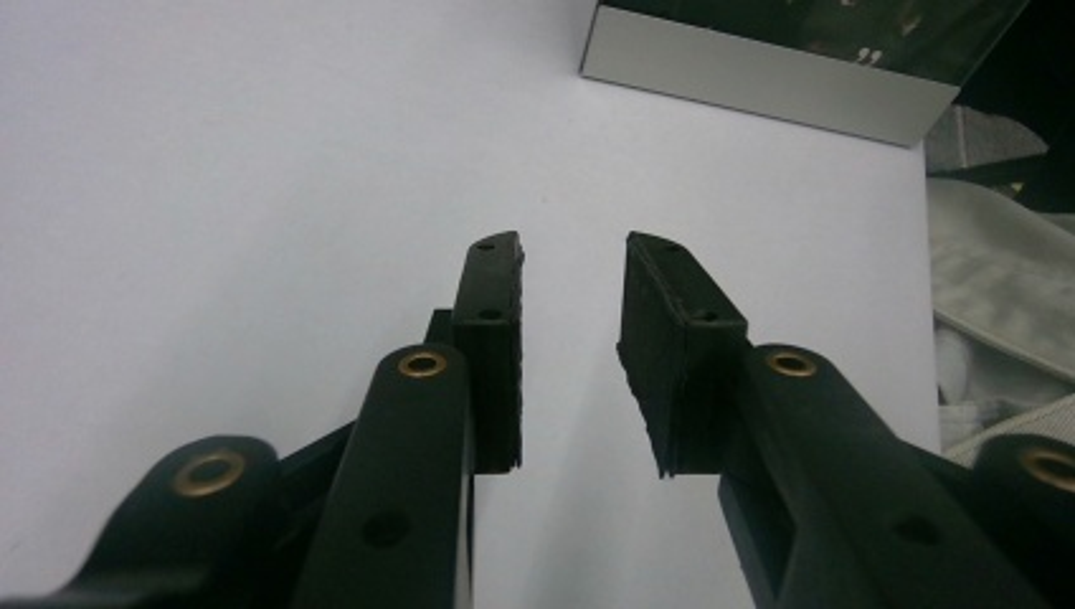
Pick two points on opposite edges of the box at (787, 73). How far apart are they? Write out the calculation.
Real span ≈ 15.7 cm
Edges: (581, 73), (972, 73)
Span in the image = 972 - 581 = 391 px
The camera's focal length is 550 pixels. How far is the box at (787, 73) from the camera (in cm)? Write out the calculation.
Distance = focal length * real span / span in the image = 550 * 15.7 / 391 = 22.1 cm
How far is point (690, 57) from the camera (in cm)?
22.4
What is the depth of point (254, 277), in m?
0.167
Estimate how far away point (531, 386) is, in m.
0.165
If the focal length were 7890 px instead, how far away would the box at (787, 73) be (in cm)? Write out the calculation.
Distance = focal length * real span / span in the image = 7890 * 15.7 / 391 = 316.8 cm
